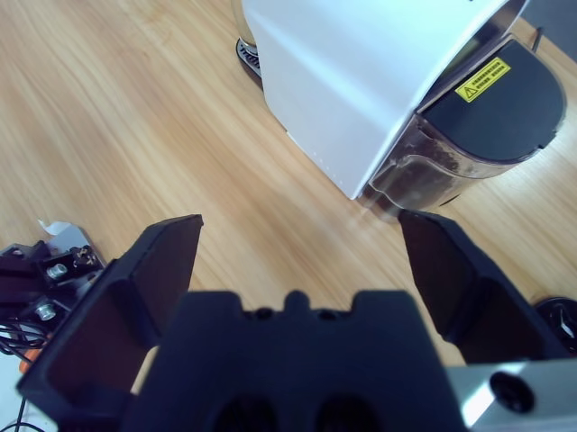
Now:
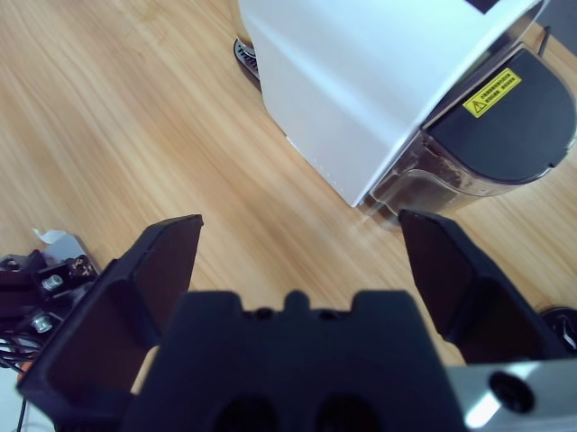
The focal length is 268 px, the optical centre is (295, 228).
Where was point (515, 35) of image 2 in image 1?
[502, 26]
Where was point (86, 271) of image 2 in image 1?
[90, 260]
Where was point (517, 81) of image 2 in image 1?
[506, 69]
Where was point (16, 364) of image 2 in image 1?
[20, 351]
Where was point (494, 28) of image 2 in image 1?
[479, 16]
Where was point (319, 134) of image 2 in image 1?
[319, 126]
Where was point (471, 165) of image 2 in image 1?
[465, 146]
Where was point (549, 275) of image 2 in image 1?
[545, 266]
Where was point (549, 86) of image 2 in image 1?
[537, 74]
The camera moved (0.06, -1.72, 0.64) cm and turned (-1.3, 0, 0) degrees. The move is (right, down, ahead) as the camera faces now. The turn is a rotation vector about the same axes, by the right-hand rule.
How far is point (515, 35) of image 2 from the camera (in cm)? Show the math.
Match in image 1: (502, 26)
Lens distortion: too large to triangulate
Depth by eye ≈ 16.9 cm
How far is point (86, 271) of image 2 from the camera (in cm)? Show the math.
Match in image 1: (90, 260)
Lens distortion: small
Corrected for the turn = (90, 260) rotated by (1.3, 0, 0) degrees = (91, 254)
Parallax in y = 254 − 271 = -17 px
Pixels from centre = 254 − 228 = 26 px
Depth = (focal length × move down − pixels from centre × move ahead) ÷ parallax = (268 × (-1.72) − 26 × 0.64) ÷ (-17) = (-460.96 − 16.64) ÷ (-17) = -477.6 ÷ (-17) = 28.1 cm
